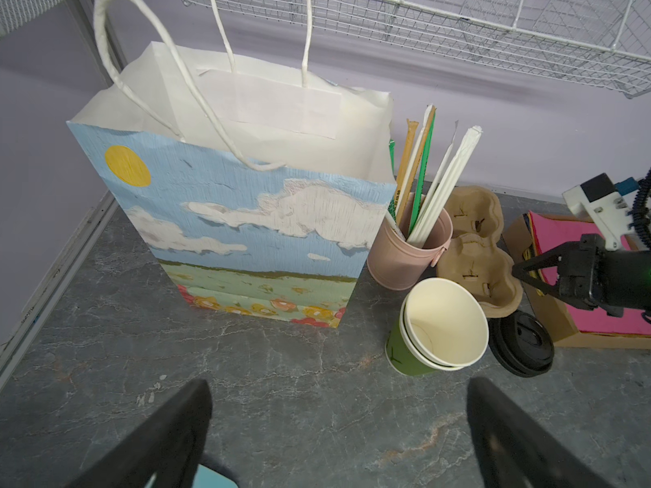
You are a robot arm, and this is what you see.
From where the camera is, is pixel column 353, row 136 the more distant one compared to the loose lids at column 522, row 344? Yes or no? No
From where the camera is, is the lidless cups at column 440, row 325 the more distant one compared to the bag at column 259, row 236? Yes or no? Yes
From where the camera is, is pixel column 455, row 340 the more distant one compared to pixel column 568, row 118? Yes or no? No
